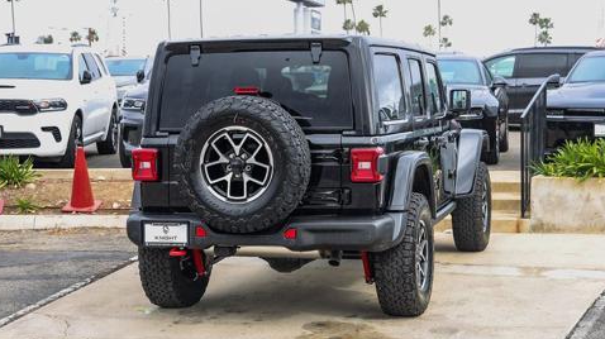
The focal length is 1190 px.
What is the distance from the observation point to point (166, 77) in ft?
25.6

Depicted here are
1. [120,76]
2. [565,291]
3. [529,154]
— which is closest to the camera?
[565,291]

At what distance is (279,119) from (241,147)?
31 centimetres

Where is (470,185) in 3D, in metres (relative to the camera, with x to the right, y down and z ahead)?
(1.40, 0.13, 9.89)

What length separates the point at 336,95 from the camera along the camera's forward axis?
7464mm

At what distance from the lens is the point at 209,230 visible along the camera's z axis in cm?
749

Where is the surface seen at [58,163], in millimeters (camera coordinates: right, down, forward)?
(-3575, -84, 17499)

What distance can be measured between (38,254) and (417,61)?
410 cm

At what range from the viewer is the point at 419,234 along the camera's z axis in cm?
789

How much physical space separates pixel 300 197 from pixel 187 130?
0.80m

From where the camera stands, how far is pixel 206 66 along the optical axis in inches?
305

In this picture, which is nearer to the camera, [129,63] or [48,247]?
[48,247]

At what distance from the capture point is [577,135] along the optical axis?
547 inches

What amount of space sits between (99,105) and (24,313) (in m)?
10.3

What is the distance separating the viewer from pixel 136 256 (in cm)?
1069

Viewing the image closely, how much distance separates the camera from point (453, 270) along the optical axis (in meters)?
9.74

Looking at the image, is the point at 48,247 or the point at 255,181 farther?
the point at 48,247

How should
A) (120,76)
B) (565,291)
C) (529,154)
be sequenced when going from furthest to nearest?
(120,76) > (529,154) > (565,291)

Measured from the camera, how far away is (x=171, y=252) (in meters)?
7.85

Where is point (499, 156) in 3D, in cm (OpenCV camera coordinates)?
(293, -20, 1759)

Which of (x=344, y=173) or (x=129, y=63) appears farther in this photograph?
(x=129, y=63)

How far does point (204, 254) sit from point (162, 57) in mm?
1350

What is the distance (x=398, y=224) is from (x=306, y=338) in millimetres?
910
